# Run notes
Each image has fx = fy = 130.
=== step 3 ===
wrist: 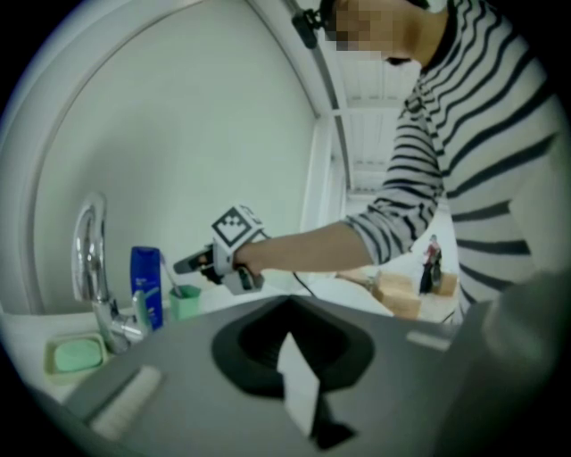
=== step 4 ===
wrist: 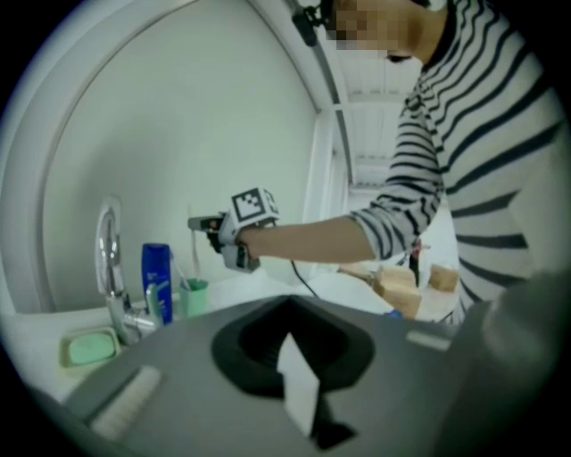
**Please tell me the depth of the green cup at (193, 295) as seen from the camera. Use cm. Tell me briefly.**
23 cm.

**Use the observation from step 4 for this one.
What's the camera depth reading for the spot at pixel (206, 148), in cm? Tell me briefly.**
41 cm.

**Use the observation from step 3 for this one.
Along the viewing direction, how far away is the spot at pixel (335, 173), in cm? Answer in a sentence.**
The depth is 213 cm.

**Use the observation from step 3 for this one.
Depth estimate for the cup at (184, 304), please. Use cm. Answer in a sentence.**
It's roughly 20 cm from the lens.

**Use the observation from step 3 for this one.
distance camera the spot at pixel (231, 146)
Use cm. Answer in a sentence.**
I'd say 50 cm.

